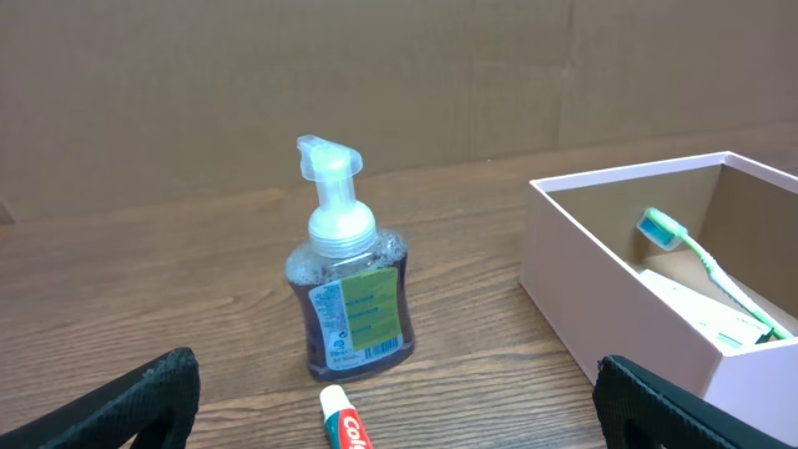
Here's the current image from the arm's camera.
Q1. How far forward until the jaws are level with the toothpaste tube seen at <344, 425>? [inches] Format: JSON
A1. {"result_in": 3.7}

Q2. gripper has to go right for the toothpaste cap seen at <333, 399>? Format: JSON
A2. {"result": false}

Q3. what sideways move puts the gripper in line with the soap pump bottle? [inches] Format: JSON Positive means left.
A3. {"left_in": 1.3}

Q4. Need the left-right offset of the toothbrush wrt the fingertips. [inches] Format: JSON Positive means left.
A4. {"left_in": -8.9}

Q5. I'm the arm. In my wrist camera, how far is the toothpaste tube seen at <344, 425> above or below where I'm pointing? [inches] Format: JSON Count up as positive.
A5. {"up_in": -5.7}

